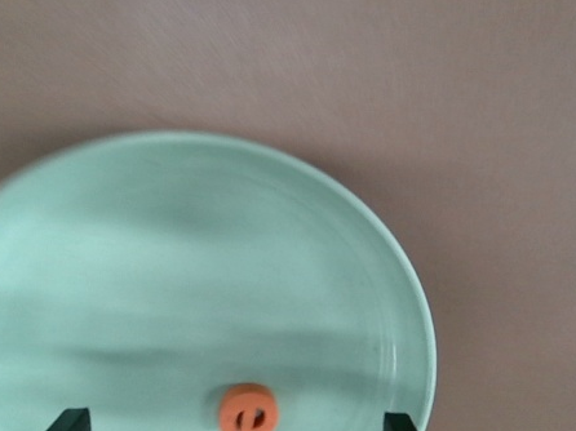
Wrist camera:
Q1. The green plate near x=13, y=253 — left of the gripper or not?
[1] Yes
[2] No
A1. 1

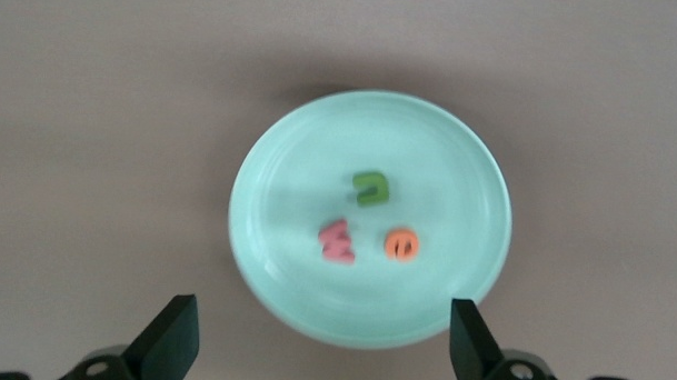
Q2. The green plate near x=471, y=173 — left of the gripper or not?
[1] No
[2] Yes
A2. 1

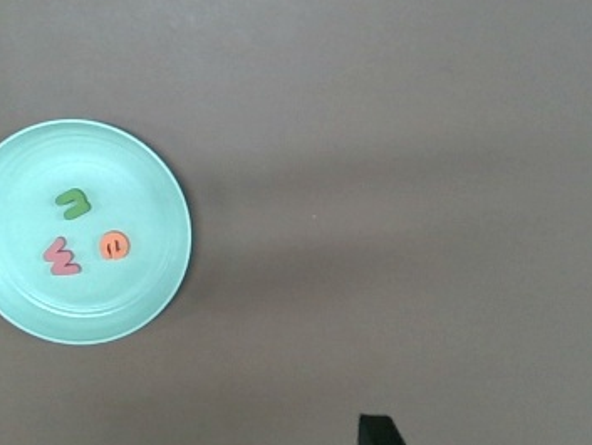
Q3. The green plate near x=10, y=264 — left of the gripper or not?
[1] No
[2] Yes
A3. 2

